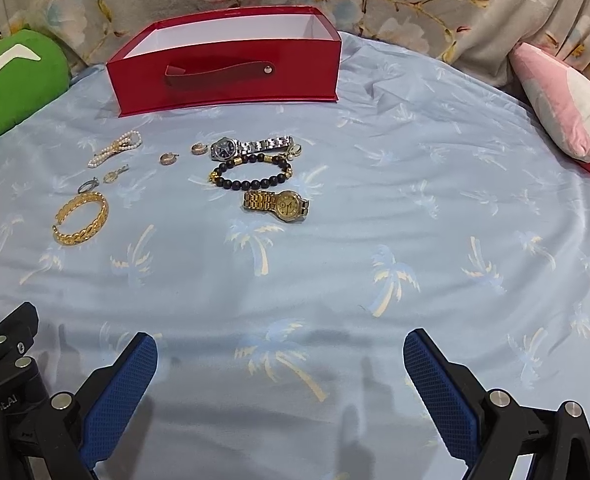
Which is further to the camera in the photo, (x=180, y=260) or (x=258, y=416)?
(x=180, y=260)

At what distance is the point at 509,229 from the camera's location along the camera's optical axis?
24.6cm

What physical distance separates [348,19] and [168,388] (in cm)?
73.1

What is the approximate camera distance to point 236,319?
17.3 cm

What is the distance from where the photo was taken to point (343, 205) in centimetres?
25.0

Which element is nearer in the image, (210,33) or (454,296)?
(454,296)

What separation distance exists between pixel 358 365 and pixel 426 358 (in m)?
0.073

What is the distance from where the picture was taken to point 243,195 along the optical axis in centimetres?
25.1

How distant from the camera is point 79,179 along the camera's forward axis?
0.266 metres

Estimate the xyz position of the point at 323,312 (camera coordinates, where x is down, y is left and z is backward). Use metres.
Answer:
(0.043, -0.018, -0.180)

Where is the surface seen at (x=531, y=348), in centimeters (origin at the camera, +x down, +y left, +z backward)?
(7.5, -17.1, -16.1)

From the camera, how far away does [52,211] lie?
0.231 m

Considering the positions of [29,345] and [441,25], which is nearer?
[29,345]

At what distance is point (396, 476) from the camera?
0.371 ft

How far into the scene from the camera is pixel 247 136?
0.326 metres

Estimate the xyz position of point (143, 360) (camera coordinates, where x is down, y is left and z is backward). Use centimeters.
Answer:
(4.3, 5.4, -9.4)

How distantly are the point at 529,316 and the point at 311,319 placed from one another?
171mm

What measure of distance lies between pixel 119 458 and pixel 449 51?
0.844 m

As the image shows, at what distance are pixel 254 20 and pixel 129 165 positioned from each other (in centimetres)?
41.6

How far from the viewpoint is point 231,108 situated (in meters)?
0.377

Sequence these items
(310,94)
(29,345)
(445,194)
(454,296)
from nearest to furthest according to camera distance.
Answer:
(29,345) → (454,296) → (445,194) → (310,94)

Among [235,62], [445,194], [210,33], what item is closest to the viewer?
[445,194]

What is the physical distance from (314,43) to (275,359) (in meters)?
0.362
